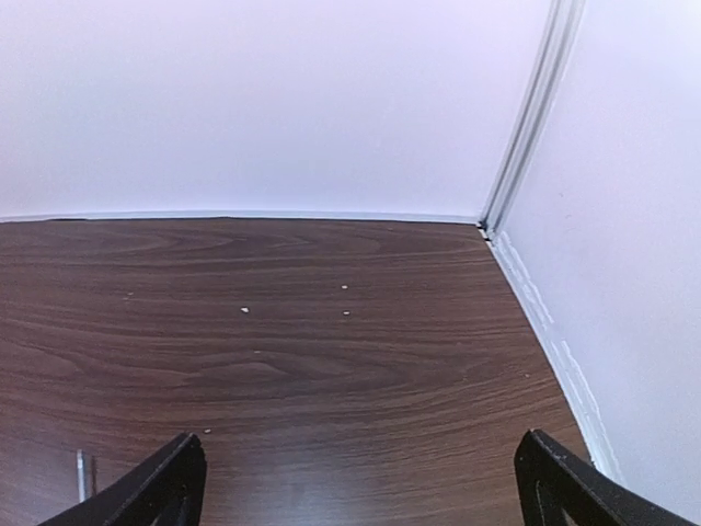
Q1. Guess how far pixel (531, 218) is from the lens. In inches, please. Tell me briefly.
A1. Pixel (531, 218) is at a depth of 19.7 inches.

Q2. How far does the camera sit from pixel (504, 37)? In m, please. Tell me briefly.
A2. Pixel (504, 37) lies at roughly 0.390 metres from the camera.

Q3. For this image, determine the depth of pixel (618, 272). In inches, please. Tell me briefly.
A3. The distance from the camera to pixel (618, 272) is 13.4 inches.

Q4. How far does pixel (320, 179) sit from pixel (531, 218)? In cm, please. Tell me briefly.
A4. In the real scene, pixel (531, 218) and pixel (320, 179) are separated by 31.0 centimetres, point to point.

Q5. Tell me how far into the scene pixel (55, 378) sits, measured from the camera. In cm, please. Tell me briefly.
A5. The distance between the lens and pixel (55, 378) is 26.7 centimetres.

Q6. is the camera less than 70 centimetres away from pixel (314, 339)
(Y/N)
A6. Y

